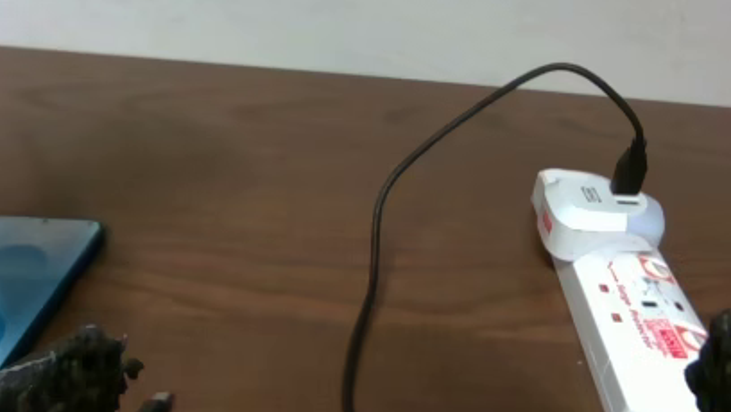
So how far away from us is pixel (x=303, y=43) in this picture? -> Depth: 58.2 centimeters.
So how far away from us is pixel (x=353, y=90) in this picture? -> Depth: 57.0 centimeters.
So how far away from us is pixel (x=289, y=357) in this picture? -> Depth: 30.2 centimeters.
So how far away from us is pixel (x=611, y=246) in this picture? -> Depth: 33.8 centimeters.
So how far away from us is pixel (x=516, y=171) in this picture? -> Depth: 46.0 centimeters.
